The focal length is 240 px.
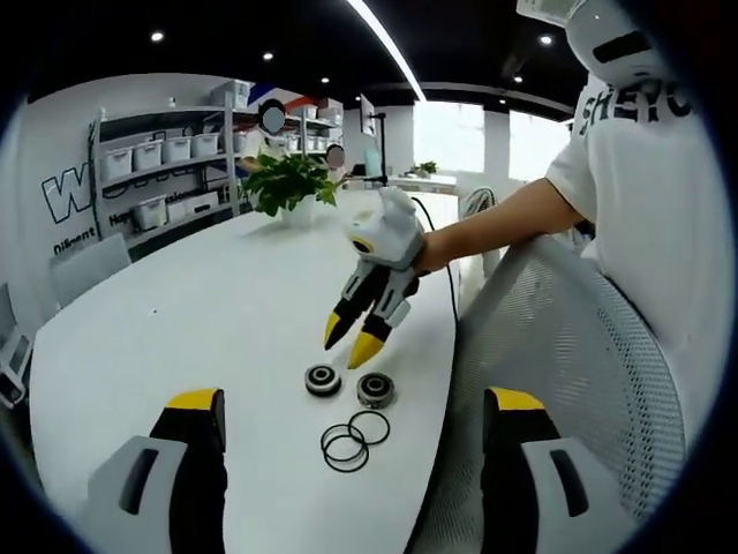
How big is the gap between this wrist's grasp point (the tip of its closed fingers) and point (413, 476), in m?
0.141

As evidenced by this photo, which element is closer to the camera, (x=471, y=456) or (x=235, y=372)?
(x=471, y=456)

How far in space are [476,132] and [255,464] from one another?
6234 mm

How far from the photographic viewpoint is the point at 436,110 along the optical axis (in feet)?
14.887

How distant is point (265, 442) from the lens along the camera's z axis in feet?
0.659

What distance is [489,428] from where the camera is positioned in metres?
0.077

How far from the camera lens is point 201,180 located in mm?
2314

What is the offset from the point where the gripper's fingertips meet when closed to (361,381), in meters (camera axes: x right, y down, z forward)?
(-0.006, 0.054, 0.144)

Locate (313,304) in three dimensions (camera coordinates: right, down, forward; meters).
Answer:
(-0.092, 0.042, 0.439)

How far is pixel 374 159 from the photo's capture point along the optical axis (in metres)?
2.049

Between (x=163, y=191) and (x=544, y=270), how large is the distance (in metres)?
3.044

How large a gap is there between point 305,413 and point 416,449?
0.416 feet

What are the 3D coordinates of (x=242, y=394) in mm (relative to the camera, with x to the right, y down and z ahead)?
(-151, 141, 255)

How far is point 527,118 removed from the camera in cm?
380.3

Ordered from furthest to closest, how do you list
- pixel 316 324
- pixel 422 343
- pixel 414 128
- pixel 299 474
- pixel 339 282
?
1. pixel 414 128
2. pixel 339 282
3. pixel 316 324
4. pixel 422 343
5. pixel 299 474

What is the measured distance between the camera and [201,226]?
233.8cm

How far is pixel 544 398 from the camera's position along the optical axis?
0.504ft

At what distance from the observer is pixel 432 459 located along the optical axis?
0.602 feet

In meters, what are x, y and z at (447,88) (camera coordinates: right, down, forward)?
(1.799, -4.103, 3.764)

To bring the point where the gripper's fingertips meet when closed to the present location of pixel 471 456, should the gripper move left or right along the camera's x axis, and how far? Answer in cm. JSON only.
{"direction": "right", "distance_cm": 10.2}

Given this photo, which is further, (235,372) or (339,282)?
(339,282)

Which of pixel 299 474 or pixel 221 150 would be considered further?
pixel 221 150

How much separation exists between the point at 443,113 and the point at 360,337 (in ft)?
20.074

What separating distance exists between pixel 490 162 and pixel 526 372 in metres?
5.946

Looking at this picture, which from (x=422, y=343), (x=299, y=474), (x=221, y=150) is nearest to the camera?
(x=299, y=474)

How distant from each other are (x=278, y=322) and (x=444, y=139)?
587.4cm

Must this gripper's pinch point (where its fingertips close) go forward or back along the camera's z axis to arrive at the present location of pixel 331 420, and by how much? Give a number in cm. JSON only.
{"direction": "forward", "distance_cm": 11.6}
